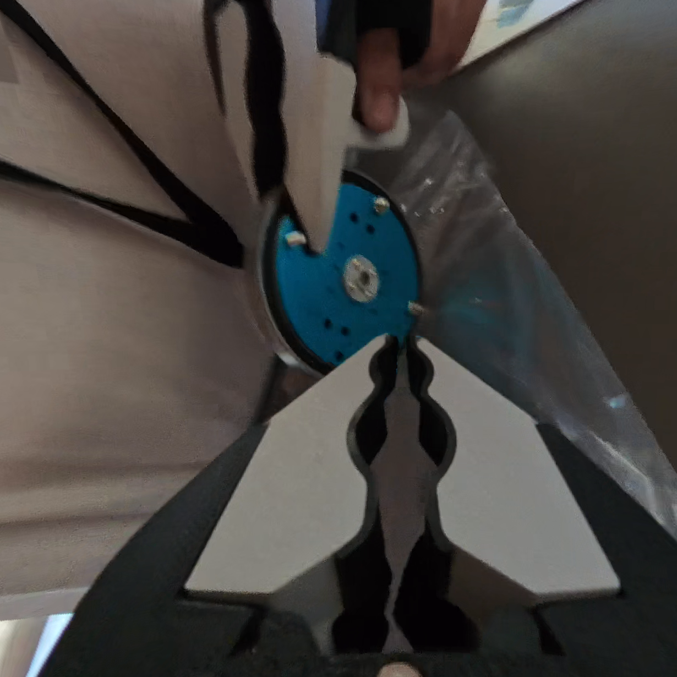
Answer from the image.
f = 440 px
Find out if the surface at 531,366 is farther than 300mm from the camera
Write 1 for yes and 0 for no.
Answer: 0
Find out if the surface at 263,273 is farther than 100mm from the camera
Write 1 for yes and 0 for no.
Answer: 1
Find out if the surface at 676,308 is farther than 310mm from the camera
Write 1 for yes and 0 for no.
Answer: 0
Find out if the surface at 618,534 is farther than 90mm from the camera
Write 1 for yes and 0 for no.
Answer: 0
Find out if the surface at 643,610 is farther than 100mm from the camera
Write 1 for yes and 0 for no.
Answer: 0
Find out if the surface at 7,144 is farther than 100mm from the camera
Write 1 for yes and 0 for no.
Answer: 1
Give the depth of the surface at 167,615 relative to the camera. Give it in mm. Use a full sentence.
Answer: Measured from the camera, the surface at 167,615 is 62mm away.
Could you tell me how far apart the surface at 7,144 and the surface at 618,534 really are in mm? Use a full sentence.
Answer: The real-world distance between the surface at 7,144 and the surface at 618,534 is approximately 298mm.
